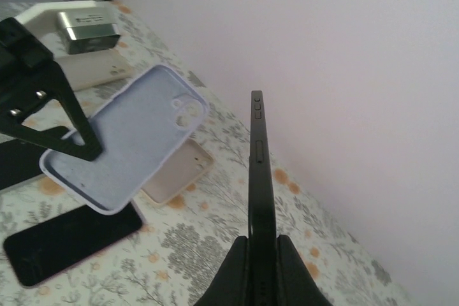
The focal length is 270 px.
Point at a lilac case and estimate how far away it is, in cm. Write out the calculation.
Location: (151, 115)
Opposite edges: (70, 194), (180, 76)
Apparent size = √((180 - 70)² + (194 - 76)²) = 161 px
Physical size ≈ 15.1 cm
Depth = focal length · physical size / apparent size = 270 · 15.1 / 161 = 25.3 cm
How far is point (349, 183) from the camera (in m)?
0.561
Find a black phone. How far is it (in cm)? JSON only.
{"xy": [44, 248], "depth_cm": 33.4}
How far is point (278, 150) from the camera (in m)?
0.627
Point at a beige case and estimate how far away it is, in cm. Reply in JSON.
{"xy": [190, 162], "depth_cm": 51.9}
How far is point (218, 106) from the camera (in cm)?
64.2
